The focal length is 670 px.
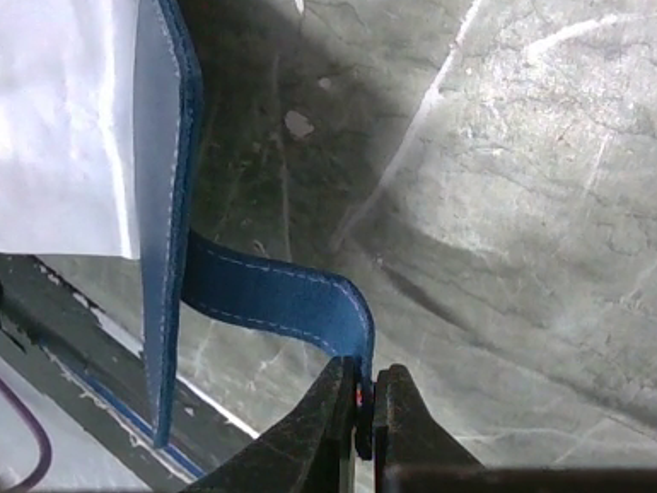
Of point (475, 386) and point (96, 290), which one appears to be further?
point (96, 290)

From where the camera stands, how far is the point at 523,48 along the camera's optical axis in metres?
0.115

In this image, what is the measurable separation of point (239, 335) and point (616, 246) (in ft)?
0.470

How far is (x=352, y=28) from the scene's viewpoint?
0.140 m

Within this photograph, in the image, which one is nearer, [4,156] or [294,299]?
[294,299]

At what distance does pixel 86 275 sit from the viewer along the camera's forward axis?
0.989 ft

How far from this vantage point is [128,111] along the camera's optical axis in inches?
7.09

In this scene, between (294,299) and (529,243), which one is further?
(294,299)

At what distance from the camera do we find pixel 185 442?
311 mm

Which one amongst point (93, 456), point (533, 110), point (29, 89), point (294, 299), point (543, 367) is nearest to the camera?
point (533, 110)

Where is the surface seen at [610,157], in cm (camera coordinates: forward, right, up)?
(11.2, 4.8, 1.5)

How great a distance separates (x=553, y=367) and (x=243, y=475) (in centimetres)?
8.2

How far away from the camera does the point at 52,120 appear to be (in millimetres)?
187

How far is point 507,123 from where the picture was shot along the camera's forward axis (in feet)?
0.406

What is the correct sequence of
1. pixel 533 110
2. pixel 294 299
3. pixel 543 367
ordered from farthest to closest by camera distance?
pixel 294 299
pixel 543 367
pixel 533 110

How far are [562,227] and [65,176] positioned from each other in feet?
0.455

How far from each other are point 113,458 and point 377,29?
32.9cm

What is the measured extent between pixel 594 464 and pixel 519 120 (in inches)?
3.24

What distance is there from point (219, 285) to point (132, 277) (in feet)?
0.350

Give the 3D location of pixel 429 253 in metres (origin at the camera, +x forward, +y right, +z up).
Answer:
(0.152, 0.023, -0.002)

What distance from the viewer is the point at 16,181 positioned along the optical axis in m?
0.199

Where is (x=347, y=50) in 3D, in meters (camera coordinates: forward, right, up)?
(0.143, 0.004, 0.041)

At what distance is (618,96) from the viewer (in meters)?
0.107
